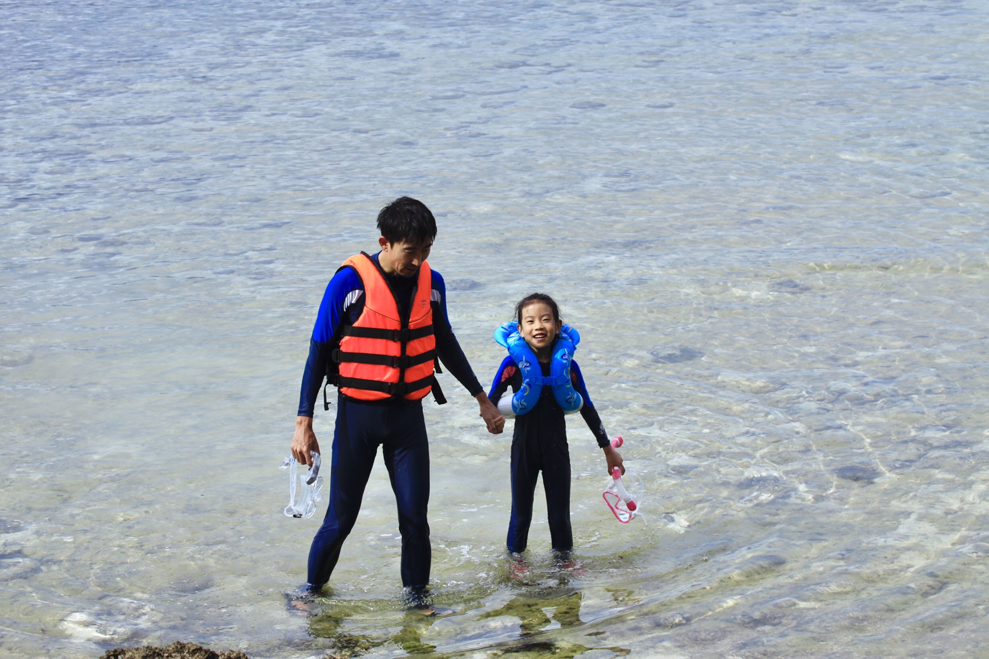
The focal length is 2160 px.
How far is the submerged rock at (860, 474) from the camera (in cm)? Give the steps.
Edges: (835, 471), (879, 475)
True span ≈ 24.1 cm
Span in pixels = √((879 − 835)² + (475 − 471)²) = 44 px
Depth = focal length × true span / span in pixels = 2160 × 24.1 / 44 = 1183.1 cm
